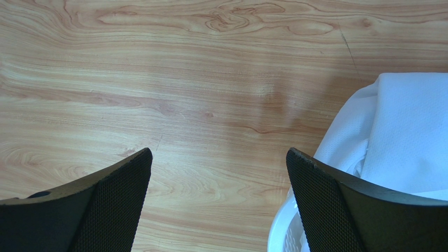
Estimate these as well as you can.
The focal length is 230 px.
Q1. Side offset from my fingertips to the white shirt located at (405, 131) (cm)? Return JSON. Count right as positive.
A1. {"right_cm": 11.5}

